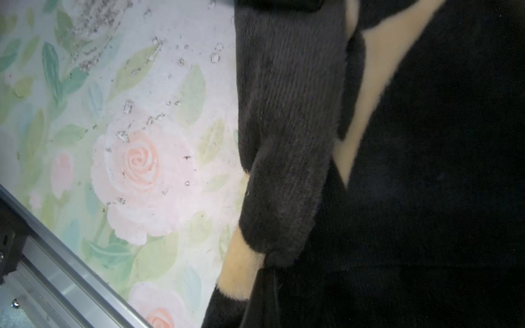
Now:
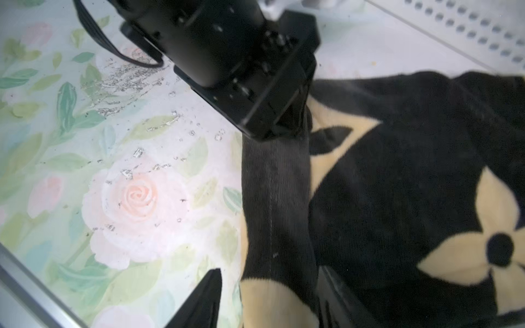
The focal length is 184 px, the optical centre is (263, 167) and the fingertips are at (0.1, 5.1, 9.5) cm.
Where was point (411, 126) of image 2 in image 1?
out of view
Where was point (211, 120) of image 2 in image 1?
[202, 34]
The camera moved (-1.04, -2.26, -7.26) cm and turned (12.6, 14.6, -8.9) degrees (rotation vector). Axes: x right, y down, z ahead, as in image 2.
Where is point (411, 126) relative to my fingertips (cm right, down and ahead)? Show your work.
Match in image 1: out of view, so can't triangulate
Estimated depth ≈ 18.2 cm
Right of the camera ≈ 14.6 cm
Down from the camera ≈ -3.9 cm
From the fingertips = (right, down, depth) - fingertips = (14.6, -3.9, 18.2) - (0.1, 5.1, 9.5) = (14.5, -9.0, 8.7) cm
Between the fingers? no
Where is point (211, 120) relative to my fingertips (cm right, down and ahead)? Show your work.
Match in image 1: (202, 34)
Lens distortion: small
With the camera's turn undone = (202, 34) rotated by (-12.6, -14.6, 8.9) degrees = (175, 67)
Parallax in y = 67 - 120 = -53 px
Pixels from centre = 67 - 167 = -100 px
Depth = (focal length × move down - pixels from centre × move ahead) / parallax = (184 × (-2.26) - (-100) × (-7.26)) / (-53) = (-415.84 - 726) / (-53) = -1141.84 / (-53) = 21.5 cm
Right of the camera ≈ -6.0 cm
Down from the camera ≈ -5.2 cm
From the fingertips = (right, down, depth) - fingertips = (-6.0, -5.2, 21.5) - (0.1, 5.1, 9.5) = (-6.1, -10.3, 12.0) cm
Between the fingers? no
